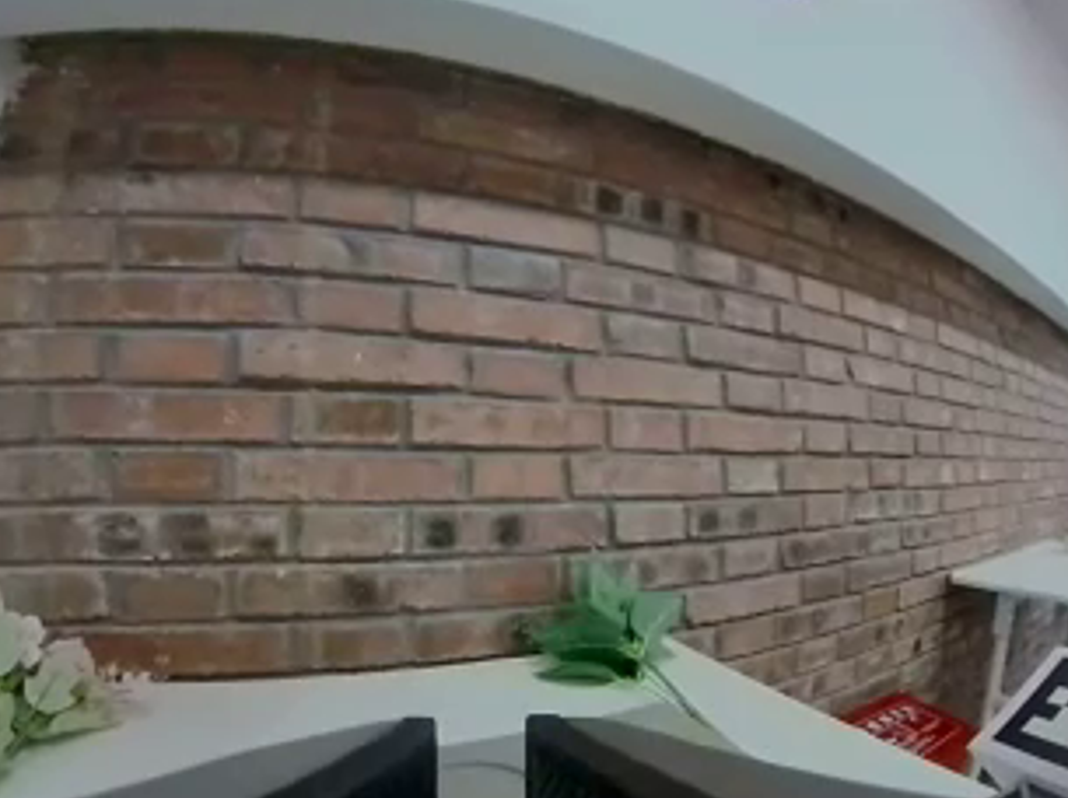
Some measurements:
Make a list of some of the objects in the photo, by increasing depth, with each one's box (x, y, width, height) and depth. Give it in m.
- white flower: [25, 640, 70, 74]; 0.338 m
- green leafy plant: [522, 560, 185, 164]; 0.507 m
- red sign: [840, 693, 137, 81]; 0.744 m

